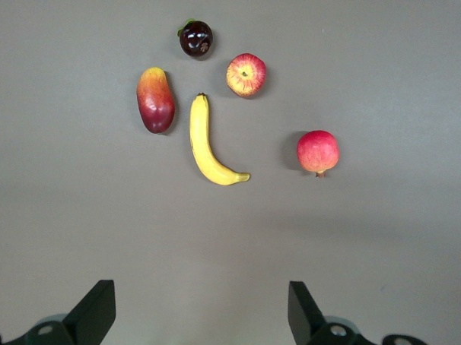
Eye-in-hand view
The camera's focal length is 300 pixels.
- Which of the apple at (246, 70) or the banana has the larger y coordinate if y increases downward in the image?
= the banana
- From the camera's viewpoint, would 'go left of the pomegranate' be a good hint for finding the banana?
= yes
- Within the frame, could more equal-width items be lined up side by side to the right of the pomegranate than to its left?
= no
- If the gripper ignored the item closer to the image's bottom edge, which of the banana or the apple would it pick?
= the apple
